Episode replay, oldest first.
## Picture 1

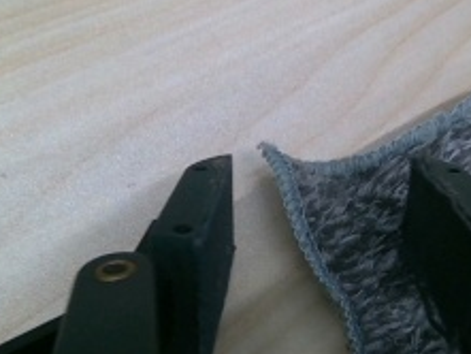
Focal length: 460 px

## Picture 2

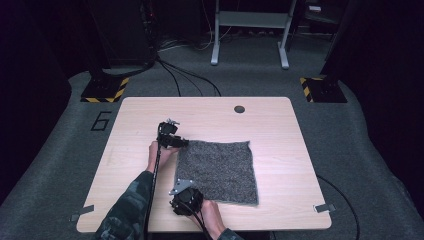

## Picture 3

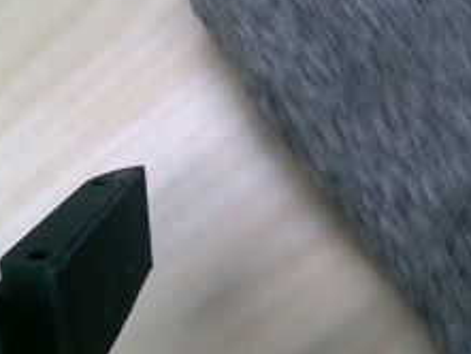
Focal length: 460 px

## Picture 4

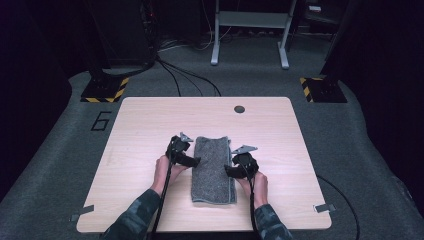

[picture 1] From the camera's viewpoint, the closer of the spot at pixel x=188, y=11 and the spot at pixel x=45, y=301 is the spot at pixel x=45, y=301.
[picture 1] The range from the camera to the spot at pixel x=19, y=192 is 11.4 cm.
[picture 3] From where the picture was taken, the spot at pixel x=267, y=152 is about 13.8 cm away.
